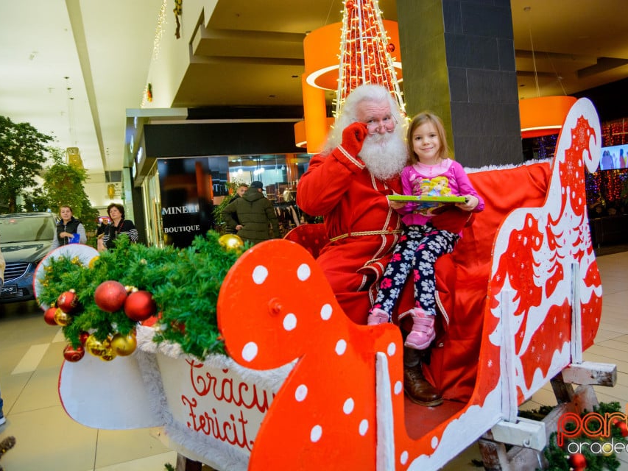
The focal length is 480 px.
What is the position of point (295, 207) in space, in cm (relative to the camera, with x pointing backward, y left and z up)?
(-1051, 40, 61)

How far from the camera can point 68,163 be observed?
1369 centimetres

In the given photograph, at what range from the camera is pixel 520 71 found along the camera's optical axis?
33.0ft

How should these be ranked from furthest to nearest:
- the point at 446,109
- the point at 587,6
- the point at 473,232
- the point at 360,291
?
1. the point at 587,6
2. the point at 446,109
3. the point at 473,232
4. the point at 360,291

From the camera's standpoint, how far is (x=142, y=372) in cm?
145

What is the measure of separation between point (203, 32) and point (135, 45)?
169 inches

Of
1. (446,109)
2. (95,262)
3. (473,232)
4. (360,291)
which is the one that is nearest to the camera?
(95,262)

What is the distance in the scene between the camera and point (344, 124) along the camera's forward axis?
1.93 m

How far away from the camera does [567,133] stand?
6.39 feet

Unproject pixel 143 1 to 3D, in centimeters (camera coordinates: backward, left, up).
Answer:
(-808, 286, 394)

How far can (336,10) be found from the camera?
6392 millimetres

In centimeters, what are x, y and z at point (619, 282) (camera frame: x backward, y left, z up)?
(-533, -348, -54)

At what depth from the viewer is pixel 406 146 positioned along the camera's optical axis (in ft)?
6.29

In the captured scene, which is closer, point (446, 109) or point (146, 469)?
point (146, 469)

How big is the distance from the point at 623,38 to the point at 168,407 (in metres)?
10.1

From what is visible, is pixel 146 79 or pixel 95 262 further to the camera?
pixel 146 79

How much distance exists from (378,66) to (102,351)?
91.5 inches

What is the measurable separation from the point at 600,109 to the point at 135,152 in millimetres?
12525

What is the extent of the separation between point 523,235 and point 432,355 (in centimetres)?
52

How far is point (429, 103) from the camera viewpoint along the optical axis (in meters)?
3.57

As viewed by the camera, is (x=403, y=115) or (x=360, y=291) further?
(x=403, y=115)

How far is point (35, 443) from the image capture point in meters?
2.60

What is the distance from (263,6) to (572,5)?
441cm
